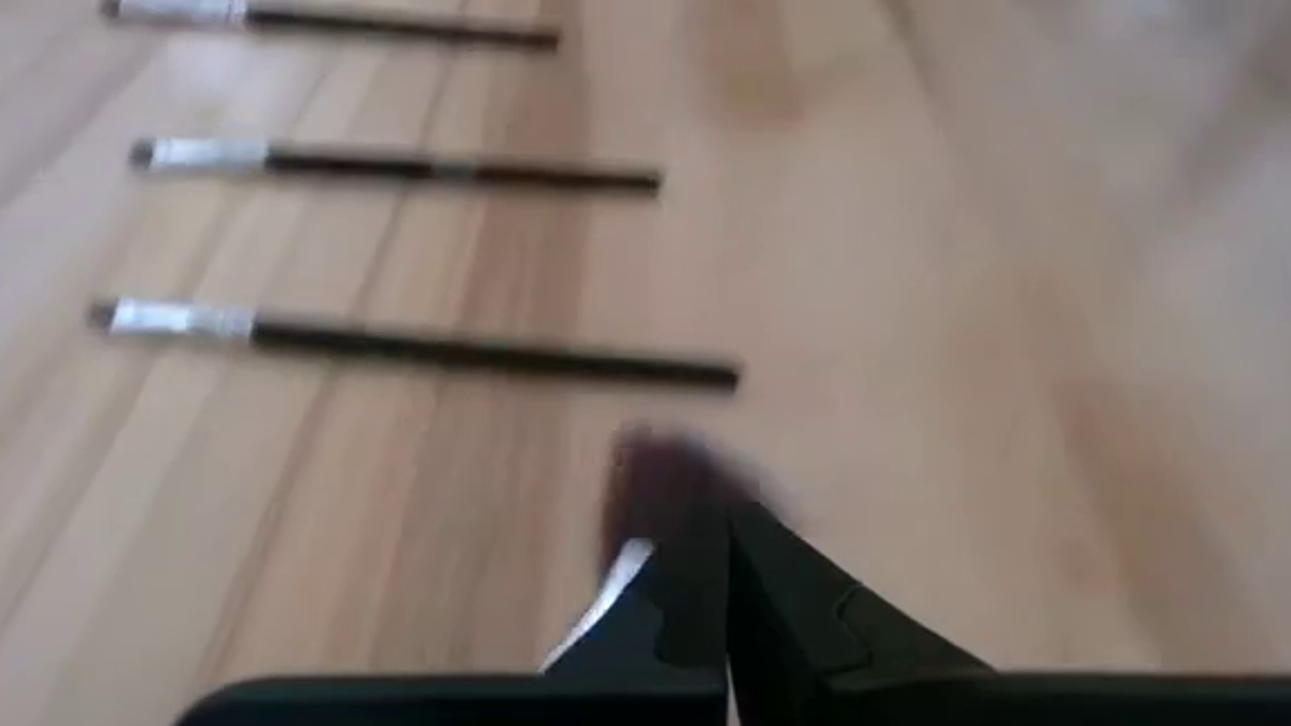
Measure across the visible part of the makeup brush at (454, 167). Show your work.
True span ≈ 14.2 cm
Edge pixels: (131, 153), (659, 177)
Span in the image = √((659 − 131)² + (177 − 153)²) = 529 px
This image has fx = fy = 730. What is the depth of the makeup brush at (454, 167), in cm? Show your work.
Depth = focal length × true span ÷ span in the image = 730 × 14.2 ÷ 529 = 19.6 cm
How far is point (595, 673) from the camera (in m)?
0.059
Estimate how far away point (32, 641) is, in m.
0.113
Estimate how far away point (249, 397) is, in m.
0.146
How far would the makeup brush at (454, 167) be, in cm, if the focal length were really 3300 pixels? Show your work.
Depth = focal length × true span ÷ span in the image = 3300 × 14.2 ÷ 529 = 88.6 cm
